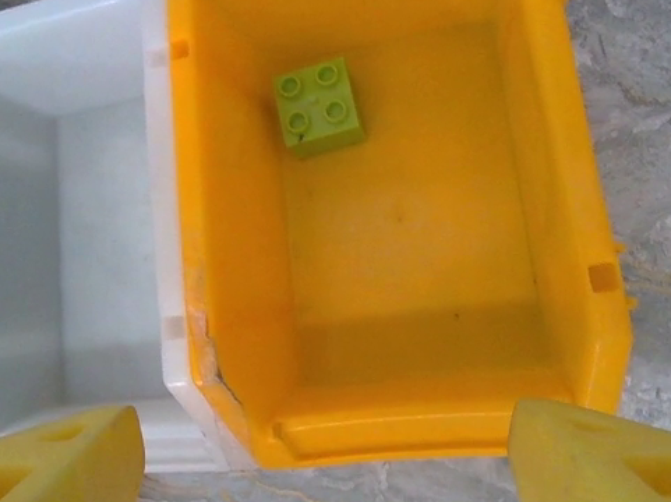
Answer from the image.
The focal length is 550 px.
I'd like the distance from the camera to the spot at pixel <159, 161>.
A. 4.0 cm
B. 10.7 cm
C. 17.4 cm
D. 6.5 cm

C. 17.4 cm

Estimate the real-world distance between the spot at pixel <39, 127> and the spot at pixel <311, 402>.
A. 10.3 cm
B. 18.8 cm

B. 18.8 cm

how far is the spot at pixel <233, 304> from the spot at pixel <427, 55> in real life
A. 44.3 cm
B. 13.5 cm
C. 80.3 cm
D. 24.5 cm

B. 13.5 cm

